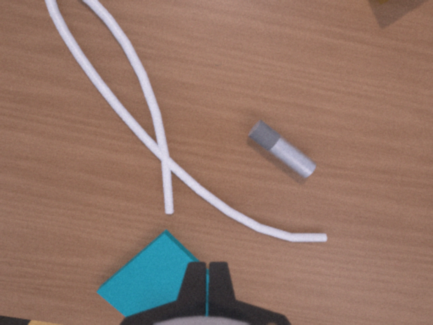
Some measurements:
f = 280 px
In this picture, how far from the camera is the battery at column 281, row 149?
18.8 centimeters
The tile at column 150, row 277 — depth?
22.0 centimeters
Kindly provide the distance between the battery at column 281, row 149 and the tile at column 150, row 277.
14.2 centimeters
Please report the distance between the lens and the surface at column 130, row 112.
19.6 centimeters
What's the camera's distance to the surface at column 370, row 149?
20.2 centimeters
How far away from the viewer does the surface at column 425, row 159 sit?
20.4 centimeters
